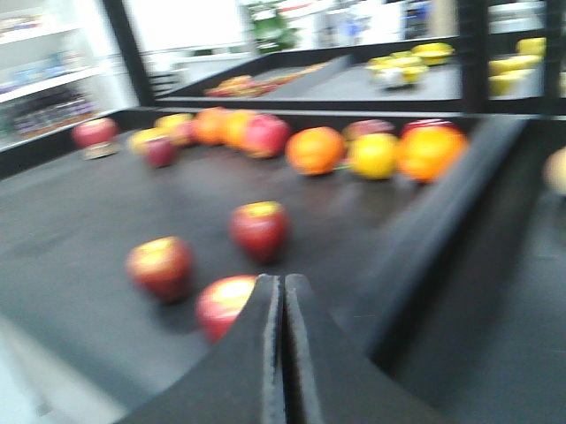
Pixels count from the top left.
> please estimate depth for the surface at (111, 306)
about 58.1 cm
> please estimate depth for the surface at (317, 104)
about 111.7 cm
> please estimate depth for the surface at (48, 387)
about 46.7 cm
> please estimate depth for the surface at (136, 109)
about 141.6 cm
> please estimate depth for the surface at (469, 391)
about 37.1 cm
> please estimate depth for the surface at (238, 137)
about 104.1 cm
